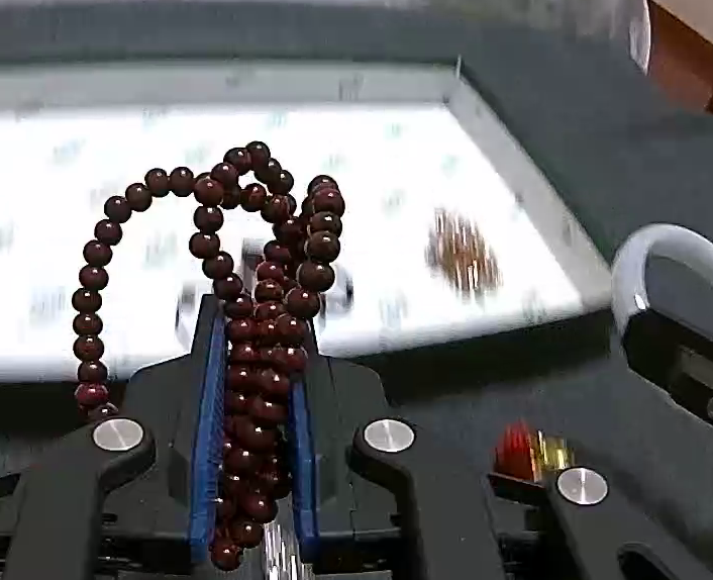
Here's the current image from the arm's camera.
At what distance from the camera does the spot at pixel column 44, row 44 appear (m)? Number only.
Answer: 0.40
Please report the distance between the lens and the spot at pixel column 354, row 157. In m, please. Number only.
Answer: 0.35
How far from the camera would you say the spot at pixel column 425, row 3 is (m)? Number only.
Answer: 0.59
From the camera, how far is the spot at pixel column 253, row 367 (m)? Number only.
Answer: 0.11
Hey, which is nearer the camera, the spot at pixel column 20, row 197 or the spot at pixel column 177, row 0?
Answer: spot at pixel column 20, row 197
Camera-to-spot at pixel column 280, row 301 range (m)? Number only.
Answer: 0.12
